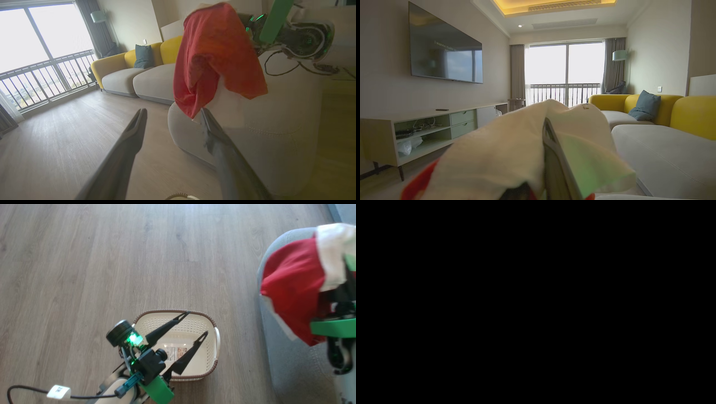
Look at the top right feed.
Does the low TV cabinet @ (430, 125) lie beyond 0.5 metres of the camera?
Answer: yes
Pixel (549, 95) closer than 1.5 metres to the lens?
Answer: no
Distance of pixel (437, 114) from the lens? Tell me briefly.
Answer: 1.27 metres or so.
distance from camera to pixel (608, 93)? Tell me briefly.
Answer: Close to 3.17 metres.
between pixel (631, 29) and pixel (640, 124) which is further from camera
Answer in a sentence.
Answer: Pixel (631, 29) is deeper.
